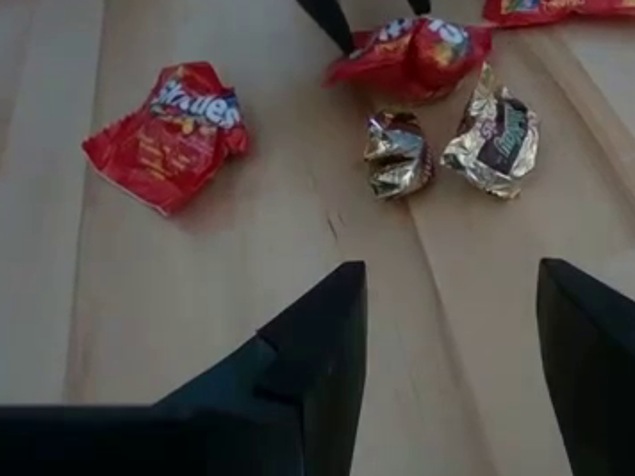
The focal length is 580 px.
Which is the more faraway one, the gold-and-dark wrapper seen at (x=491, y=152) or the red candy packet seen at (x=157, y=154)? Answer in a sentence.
Between the gold-and-dark wrapper seen at (x=491, y=152) and the red candy packet seen at (x=157, y=154), the one lying at greater depth is the red candy packet.

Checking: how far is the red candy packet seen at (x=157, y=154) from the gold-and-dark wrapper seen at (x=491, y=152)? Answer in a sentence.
Going straight from the red candy packet seen at (x=157, y=154) to the gold-and-dark wrapper seen at (x=491, y=152) covers 0.145 meters.

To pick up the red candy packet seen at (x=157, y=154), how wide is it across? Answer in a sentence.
The real width of the red candy packet seen at (x=157, y=154) is roughly 0.066 meters.

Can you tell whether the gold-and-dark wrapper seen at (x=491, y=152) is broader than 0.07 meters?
No

